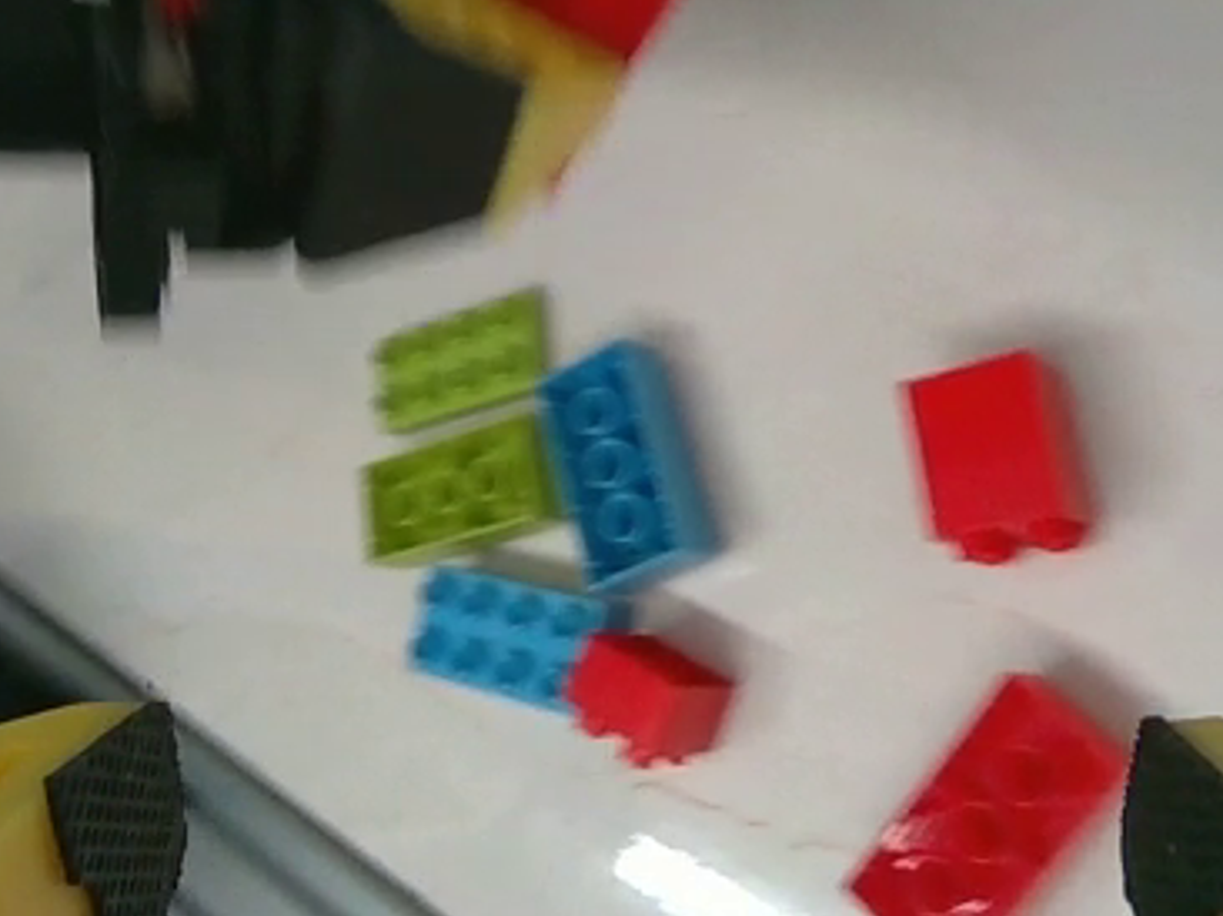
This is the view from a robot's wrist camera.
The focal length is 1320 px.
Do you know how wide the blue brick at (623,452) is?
I'd put it at 0.038 meters.

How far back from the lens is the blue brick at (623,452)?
I'd estimate 0.363 meters.

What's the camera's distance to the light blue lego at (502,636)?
0.371 meters, roughly.

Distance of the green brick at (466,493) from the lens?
Depth: 0.391 meters.

